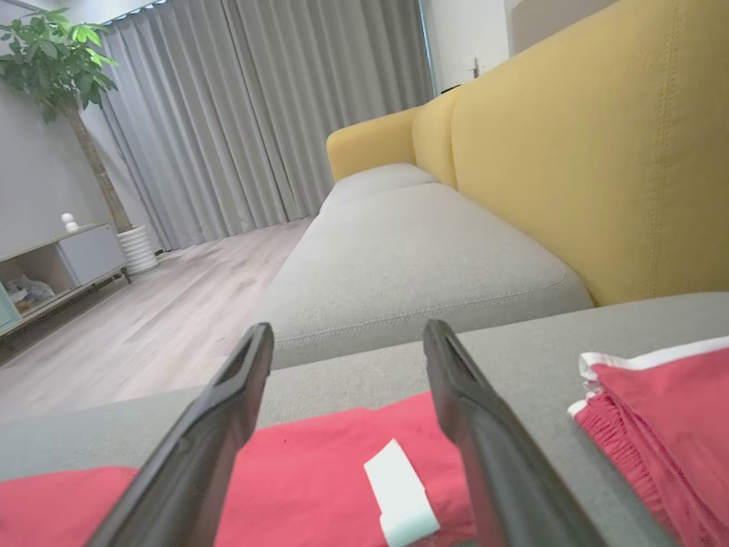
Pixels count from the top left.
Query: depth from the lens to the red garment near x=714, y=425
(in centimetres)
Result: About 17.7cm.
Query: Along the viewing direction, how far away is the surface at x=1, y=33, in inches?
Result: Maybe 98.2in.
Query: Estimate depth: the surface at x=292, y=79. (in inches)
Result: I'd estimate 130.4in.
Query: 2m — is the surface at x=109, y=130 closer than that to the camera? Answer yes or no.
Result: No.
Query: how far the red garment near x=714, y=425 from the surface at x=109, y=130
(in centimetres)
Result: Approximately 438.1cm.
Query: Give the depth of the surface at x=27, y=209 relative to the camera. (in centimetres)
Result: The surface at x=27, y=209 sits about 239.5cm away.
